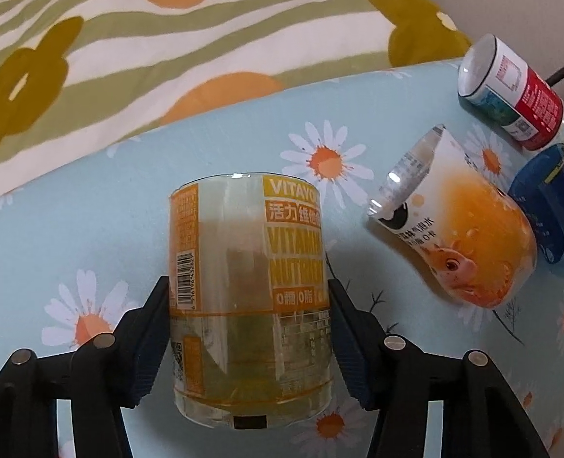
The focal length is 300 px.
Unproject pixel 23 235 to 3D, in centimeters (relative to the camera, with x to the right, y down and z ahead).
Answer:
(-14.4, 0.7, 12.3)

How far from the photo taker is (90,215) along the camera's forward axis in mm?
134

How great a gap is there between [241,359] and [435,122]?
202 millimetres

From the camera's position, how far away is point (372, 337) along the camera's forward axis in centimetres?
8.2

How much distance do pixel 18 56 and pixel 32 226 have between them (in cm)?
51.7

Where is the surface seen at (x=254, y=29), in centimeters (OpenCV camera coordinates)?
(-3.3, -27.7, 35.1)

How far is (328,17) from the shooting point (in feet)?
1.080

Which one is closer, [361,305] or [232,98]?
[361,305]

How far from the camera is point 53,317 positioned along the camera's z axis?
0.385ft

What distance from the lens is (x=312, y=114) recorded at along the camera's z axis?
0.170 metres

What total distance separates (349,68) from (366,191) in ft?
0.786

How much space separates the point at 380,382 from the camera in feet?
0.224

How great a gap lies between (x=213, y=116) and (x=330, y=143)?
6.9 centimetres

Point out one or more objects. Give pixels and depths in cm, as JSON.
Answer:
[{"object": "daisy-print table", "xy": [68, 240], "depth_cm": 12.8}, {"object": "yellow vitamin label", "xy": [248, 294], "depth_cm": 8.2}]

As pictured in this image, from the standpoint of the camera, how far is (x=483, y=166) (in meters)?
0.190

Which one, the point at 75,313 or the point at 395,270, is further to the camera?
the point at 395,270

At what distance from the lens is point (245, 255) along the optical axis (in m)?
0.085

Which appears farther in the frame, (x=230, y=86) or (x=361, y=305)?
(x=230, y=86)
